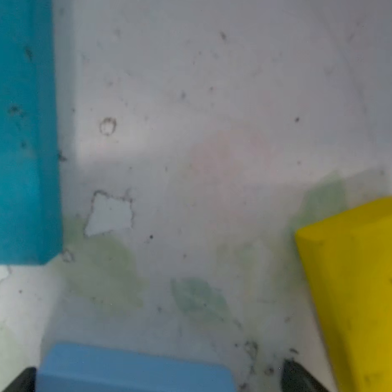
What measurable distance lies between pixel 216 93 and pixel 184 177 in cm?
2.4

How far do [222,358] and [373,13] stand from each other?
0.103m

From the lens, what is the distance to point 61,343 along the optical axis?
0.085 metres

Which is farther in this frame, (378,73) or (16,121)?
(378,73)

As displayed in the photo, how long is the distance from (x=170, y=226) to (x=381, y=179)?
6.2cm

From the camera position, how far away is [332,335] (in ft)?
0.290

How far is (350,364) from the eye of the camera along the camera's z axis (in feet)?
0.279

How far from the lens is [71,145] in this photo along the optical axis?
7.9 centimetres

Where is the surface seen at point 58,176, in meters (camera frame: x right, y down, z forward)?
(-0.040, -0.005, 0.077)

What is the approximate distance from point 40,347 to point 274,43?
0.113 metres

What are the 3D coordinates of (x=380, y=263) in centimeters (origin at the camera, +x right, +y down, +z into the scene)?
(4.6, 1.7, 8.1)

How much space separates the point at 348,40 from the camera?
8.6 cm

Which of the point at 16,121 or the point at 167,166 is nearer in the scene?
the point at 16,121

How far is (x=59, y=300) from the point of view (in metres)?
0.084

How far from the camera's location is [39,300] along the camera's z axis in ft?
0.275

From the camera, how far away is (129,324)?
0.289ft
